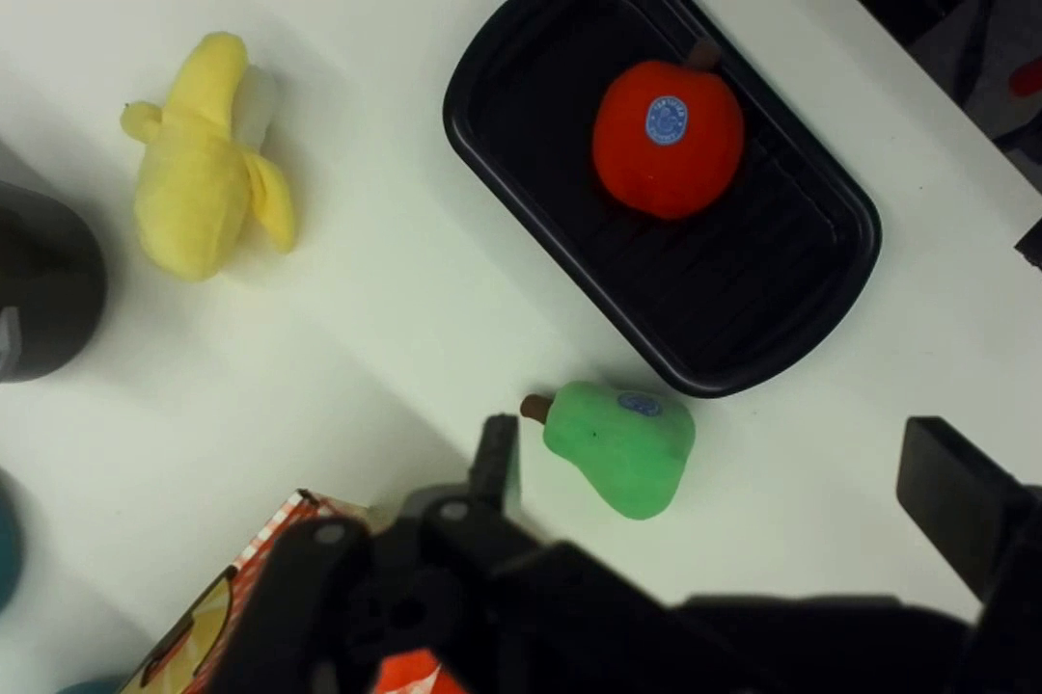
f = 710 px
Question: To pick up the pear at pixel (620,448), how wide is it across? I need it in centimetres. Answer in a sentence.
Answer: The physical width of the pear at pixel (620,448) comes out to 8.1 cm.

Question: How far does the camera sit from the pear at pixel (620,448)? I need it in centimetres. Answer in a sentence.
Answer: In this image, the depth of the pear at pixel (620,448) is roughly 36.5 cm.

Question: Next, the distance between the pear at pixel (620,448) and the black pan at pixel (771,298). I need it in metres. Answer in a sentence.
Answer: The 3D distance between the pear at pixel (620,448) and the black pan at pixel (771,298) comes to 0.135 m.

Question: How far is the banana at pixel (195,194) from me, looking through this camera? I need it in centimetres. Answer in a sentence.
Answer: Looking through the camera, the banana at pixel (195,194) is about 36.1 cm away.

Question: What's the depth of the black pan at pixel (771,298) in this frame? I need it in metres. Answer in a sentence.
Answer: In this image, the depth of the black pan at pixel (771,298) is roughly 0.419 m.

